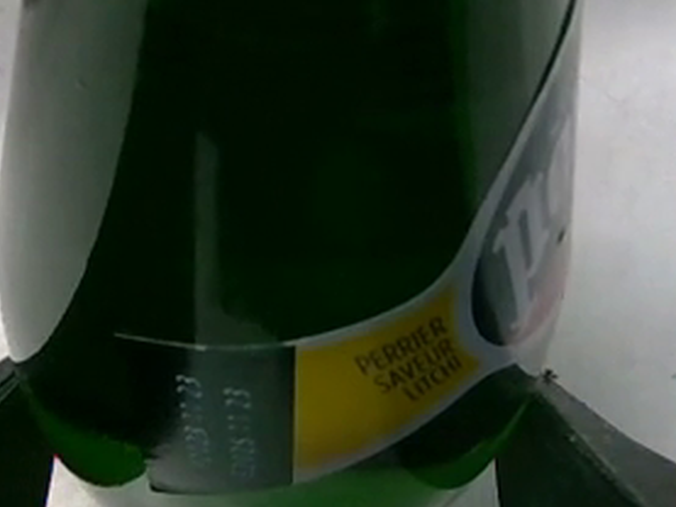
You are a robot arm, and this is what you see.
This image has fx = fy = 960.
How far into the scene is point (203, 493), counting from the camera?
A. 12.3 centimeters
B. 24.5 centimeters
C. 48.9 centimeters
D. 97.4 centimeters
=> A
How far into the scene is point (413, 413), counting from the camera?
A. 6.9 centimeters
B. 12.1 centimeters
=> B
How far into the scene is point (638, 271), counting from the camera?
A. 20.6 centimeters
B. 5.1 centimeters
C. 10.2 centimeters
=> A
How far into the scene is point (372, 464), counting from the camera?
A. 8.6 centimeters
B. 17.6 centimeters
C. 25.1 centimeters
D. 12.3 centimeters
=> D
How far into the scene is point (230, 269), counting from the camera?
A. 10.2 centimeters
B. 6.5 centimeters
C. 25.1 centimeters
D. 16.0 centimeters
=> A
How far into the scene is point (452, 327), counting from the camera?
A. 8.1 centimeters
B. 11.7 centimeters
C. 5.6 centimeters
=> B
